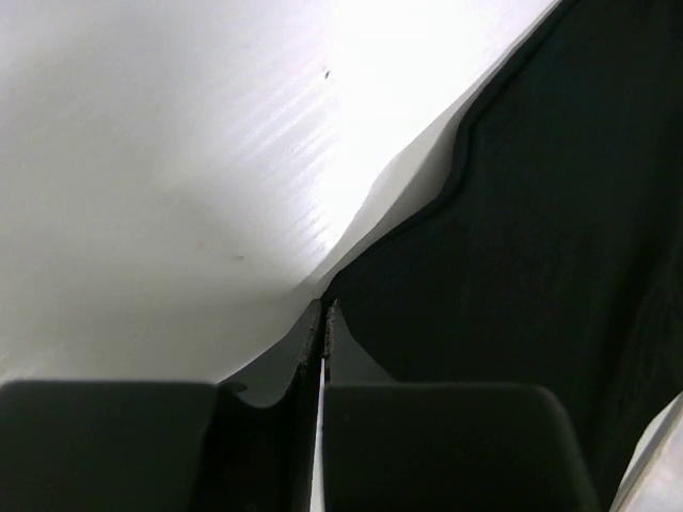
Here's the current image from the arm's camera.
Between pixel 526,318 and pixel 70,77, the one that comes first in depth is pixel 70,77.
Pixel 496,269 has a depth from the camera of 0.200 meters.
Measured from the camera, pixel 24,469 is 0.030 meters away.
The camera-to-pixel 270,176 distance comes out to 0.133 meters.
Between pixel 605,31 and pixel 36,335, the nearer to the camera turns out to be pixel 36,335.
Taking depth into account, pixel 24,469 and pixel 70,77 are 0.102 meters apart.
